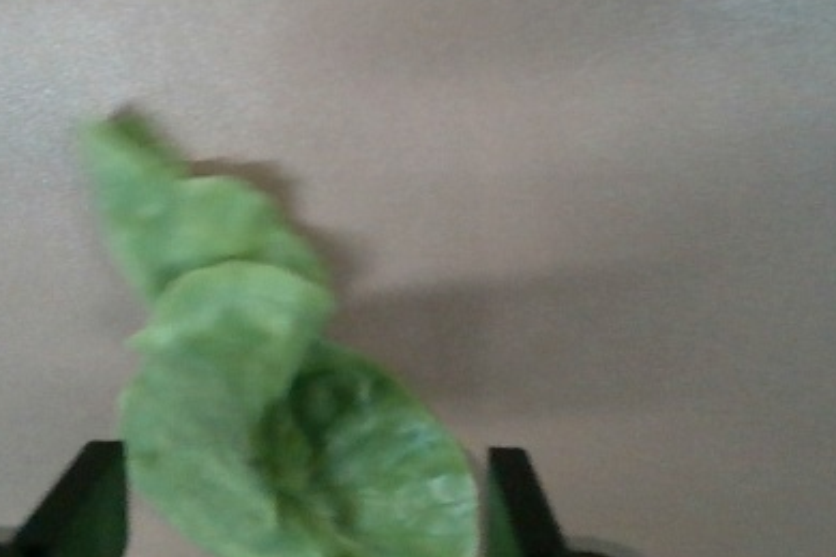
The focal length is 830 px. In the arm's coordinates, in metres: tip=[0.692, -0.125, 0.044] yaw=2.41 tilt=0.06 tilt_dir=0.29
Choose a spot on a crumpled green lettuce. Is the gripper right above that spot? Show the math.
Crumpled green lettuce: pixel (288, 463)
Going straight down, the gripper lands at: (316, 450)
Offset right in the image ≈ -0.006 m
Offset up in the image ≈ -0.002 m
Image right, in the arm's axes = (cos(yaw), sin(yaw)) = (cos(2.41), sin(2.41)) = (-0.744, 0.668)
Image up, in the arm's axes = (-sin(yaw), cos(yaw)) = (-0.668, -0.744)
Move = offset right · image right + offset up · image up = -0.006 · (-0.744, 0.668) + (-0.002) · (-0.668, -0.744) = (0.006, -0.003) m
Goal = tip + move = (0.692, -0.125) + (0.006, -0.003) = (0.698, -0.128) m
Distance to move = √(0.006² + (-0.003)²) = 0.007 m
Lined up (within 0.02 m)? 0.007 < 0.02, so yes
